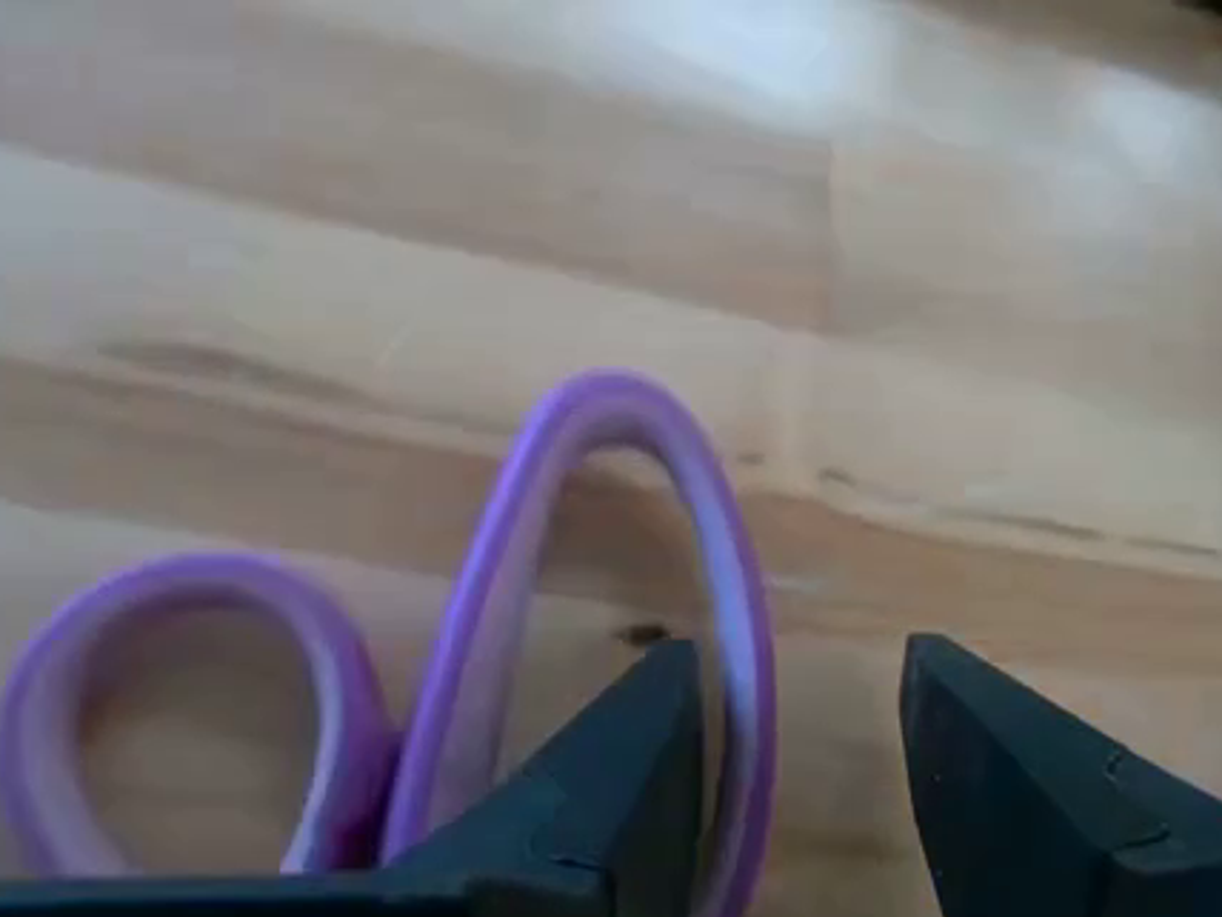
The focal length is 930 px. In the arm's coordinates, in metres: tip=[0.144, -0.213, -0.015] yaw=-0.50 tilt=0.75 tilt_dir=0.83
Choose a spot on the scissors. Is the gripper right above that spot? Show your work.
Scissors: at (449, 672)
Going straight down, the gripper lands at: (790, 685)
Offset right in the picture ≈ -0.040 m
Offset up in the picture ≈ -0.002 m
Picture right, in the arm's axes = (cos(yaw), sin(yaw)) = (cos(-0.50), sin(-0.50)) = (0.878, -0.479)
Picture up, in the arm's axes = (-sin(yaw), cos(yaw)) = (0.479, 0.878)
Move = offset right · picture right + offset up · picture up = -0.040 · (0.878, -0.479) + (-0.002) · (0.479, 0.878) = (-0.036, 0.017) m
Goal = tip + move = (0.144, -0.213) + (-0.036, 0.017) = (0.108, -0.196) m
Length of the move = √((-0.036)² + 0.017²) = 0.040 m
Lined up (within 0.02 m)? 0.040 ≥ 0.02, so no
